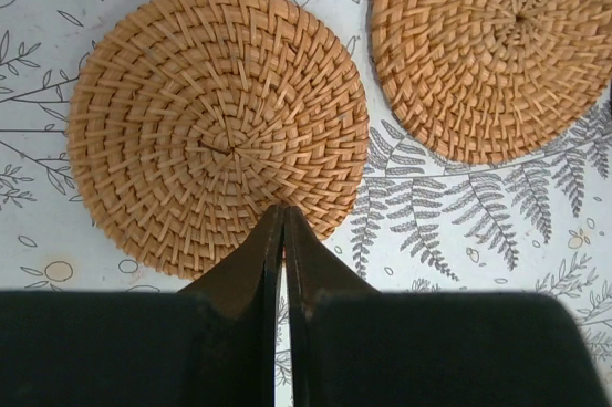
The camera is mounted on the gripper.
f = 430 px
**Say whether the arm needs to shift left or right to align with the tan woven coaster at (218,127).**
left

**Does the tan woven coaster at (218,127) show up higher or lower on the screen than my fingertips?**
higher

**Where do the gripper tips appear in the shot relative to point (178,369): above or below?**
above

